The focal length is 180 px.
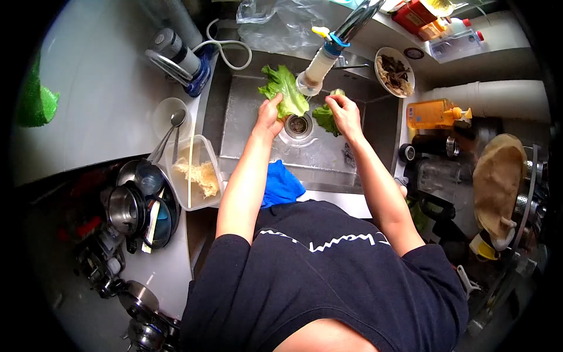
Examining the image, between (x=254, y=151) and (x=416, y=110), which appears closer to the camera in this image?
(x=254, y=151)

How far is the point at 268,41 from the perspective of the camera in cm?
39.5

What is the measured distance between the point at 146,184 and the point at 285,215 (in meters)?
0.379

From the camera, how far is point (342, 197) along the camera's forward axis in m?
0.524

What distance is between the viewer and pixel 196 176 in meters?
0.384

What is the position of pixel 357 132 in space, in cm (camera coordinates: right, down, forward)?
(14.6, -7.6, 35.5)

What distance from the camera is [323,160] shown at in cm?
71.8

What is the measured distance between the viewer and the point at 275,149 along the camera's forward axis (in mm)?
685

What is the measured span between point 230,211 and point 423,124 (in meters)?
0.651

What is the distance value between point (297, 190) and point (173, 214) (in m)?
0.344

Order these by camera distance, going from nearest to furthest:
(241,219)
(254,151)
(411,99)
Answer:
1. (241,219)
2. (254,151)
3. (411,99)

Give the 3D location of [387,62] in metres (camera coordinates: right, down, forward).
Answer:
(0.330, -0.353, 0.456)

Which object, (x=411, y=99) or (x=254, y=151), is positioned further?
(x=411, y=99)

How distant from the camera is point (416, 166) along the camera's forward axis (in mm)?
504

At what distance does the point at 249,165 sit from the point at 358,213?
343mm

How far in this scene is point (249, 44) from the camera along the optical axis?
1.310 ft

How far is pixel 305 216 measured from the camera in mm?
343

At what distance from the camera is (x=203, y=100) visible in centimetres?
42.3

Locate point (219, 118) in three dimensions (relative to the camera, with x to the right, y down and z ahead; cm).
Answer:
(-24.6, -18.2, 60.4)

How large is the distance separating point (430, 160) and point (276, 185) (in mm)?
574

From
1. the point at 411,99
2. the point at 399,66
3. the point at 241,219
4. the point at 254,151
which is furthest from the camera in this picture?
the point at 411,99

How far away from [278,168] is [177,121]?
30.4cm
